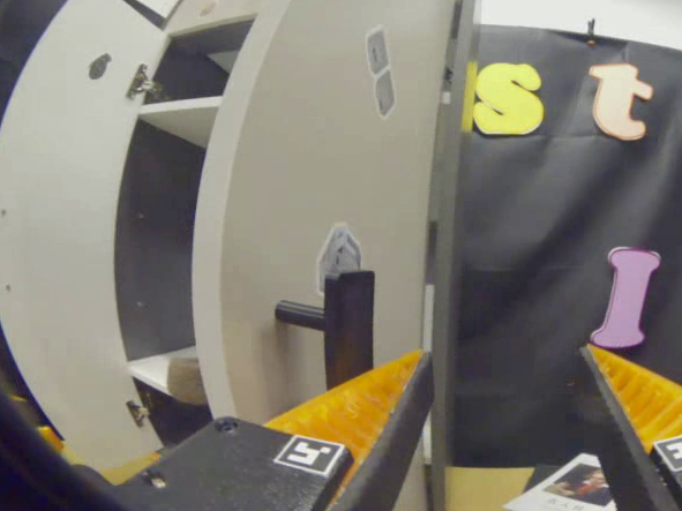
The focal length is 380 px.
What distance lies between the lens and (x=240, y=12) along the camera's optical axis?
0.432m

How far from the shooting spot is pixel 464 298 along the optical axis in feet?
2.819

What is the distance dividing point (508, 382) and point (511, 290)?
0.286 meters

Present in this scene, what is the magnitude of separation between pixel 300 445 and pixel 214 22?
613 mm

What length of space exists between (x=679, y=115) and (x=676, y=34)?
41.2 centimetres

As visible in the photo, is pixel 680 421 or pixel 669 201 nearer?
pixel 680 421

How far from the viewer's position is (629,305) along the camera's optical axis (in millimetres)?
685

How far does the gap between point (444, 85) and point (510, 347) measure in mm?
745

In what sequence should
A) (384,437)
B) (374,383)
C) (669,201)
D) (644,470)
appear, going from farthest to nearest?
(669,201) > (374,383) > (384,437) > (644,470)

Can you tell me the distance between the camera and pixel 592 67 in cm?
69.4

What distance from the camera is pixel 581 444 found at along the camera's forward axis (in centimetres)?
75.2

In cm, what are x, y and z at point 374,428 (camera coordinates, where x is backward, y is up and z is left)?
(-10.4, -6.0, -0.5)

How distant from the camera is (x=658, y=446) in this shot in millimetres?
52

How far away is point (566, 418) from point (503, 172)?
2.522 ft

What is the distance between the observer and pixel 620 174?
2.230 ft

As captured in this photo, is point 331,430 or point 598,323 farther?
point 598,323

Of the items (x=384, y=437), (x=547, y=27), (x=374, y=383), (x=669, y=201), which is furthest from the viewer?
(x=547, y=27)

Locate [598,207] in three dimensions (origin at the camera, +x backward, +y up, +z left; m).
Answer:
(-0.710, 0.122, -0.600)

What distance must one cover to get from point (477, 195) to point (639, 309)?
531mm

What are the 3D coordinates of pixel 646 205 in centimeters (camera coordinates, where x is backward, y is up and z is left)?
(-64.8, 12.0, -71.5)

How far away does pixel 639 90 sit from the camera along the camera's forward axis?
631 mm

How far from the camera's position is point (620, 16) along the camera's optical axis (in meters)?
0.667

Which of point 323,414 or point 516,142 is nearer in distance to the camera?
point 323,414
